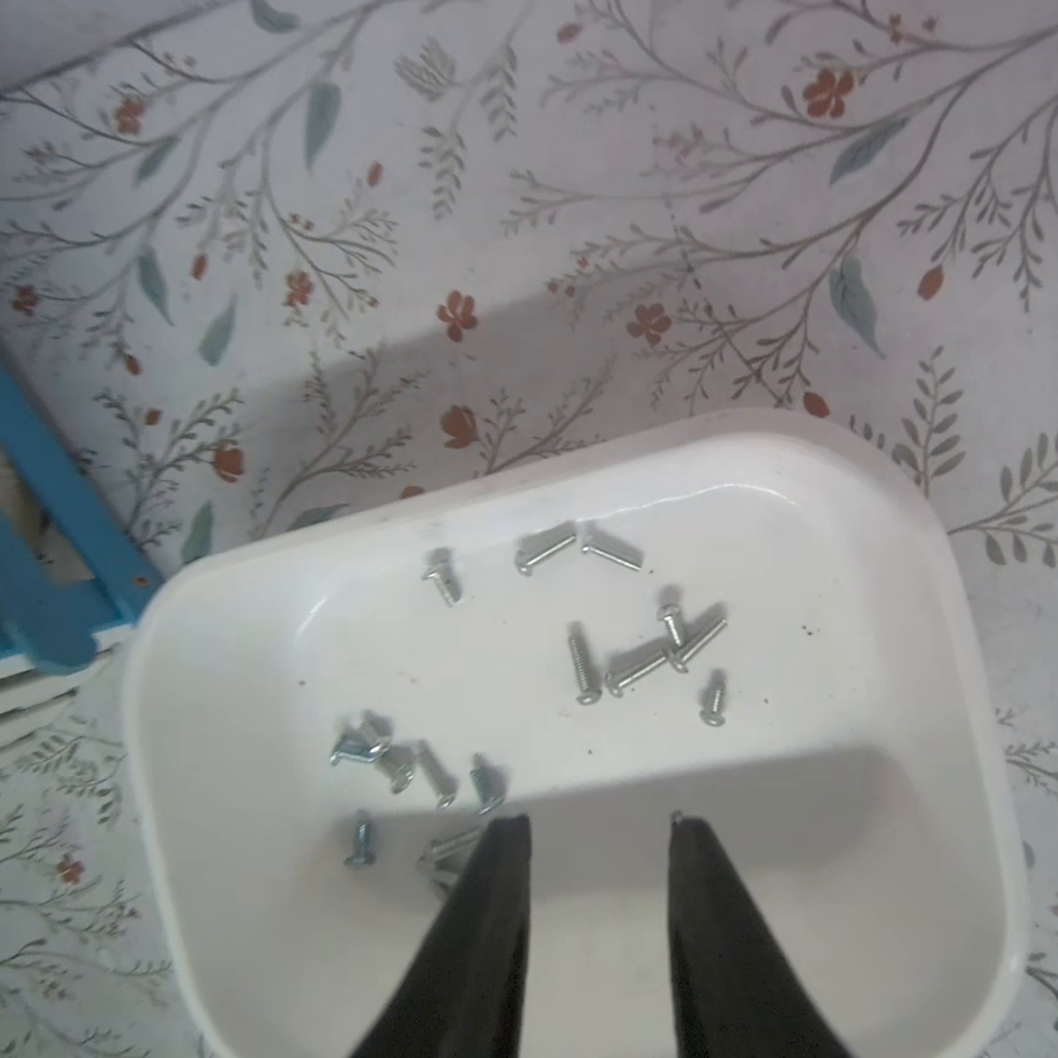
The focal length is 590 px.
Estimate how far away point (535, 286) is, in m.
0.221
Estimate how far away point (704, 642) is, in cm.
20.6
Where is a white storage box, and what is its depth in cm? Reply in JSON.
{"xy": [977, 731], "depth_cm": 13.7}
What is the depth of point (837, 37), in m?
0.196
